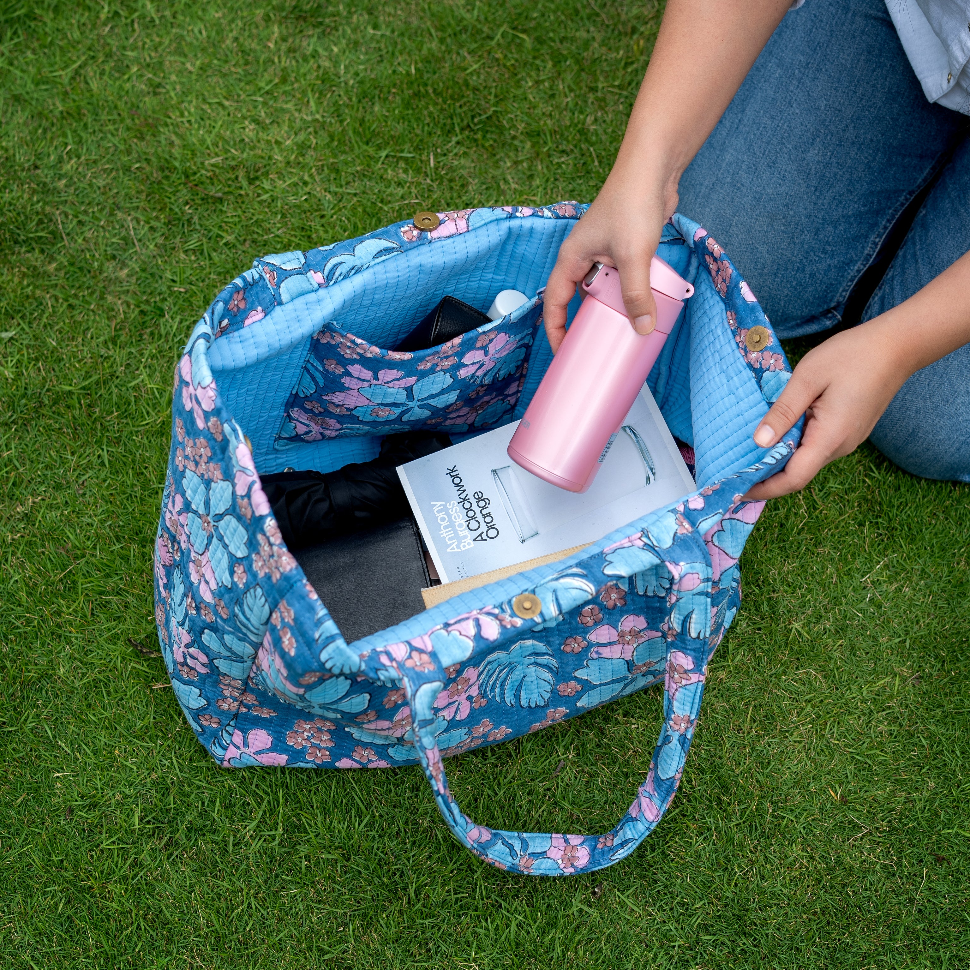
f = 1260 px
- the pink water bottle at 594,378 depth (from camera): 81.2cm.
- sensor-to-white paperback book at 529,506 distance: 89.6cm.
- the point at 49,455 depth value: 101.8cm.
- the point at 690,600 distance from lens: 74.9cm.
